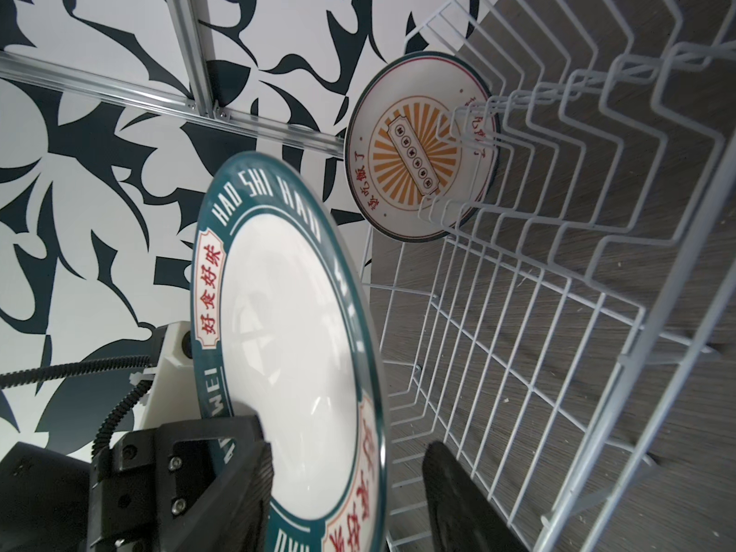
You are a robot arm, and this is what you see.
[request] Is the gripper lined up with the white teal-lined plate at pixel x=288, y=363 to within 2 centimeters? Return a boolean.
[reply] False
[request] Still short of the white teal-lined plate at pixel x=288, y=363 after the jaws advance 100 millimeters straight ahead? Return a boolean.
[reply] False
